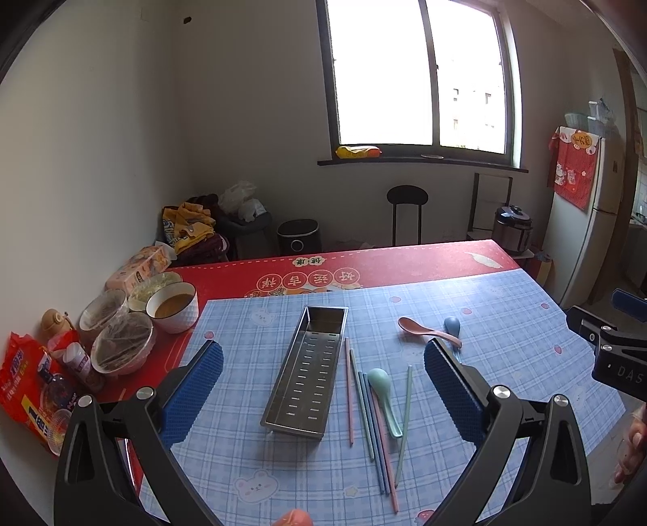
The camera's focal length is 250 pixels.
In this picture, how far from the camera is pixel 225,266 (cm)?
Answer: About 80.1 cm
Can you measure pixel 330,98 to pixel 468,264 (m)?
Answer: About 1.159 m
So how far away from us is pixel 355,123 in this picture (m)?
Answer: About 1.334 m
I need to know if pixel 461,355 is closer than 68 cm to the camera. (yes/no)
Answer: Yes
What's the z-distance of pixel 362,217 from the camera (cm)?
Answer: About 148.3 cm
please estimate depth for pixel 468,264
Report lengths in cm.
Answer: About 68.4 cm
